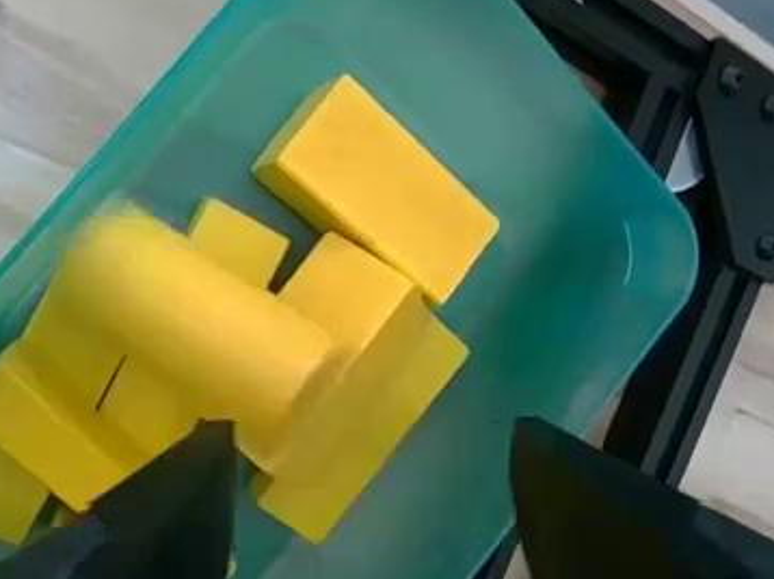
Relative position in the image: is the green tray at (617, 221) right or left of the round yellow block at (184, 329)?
right
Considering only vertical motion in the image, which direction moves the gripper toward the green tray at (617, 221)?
up
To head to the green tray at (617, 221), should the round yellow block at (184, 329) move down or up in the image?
up
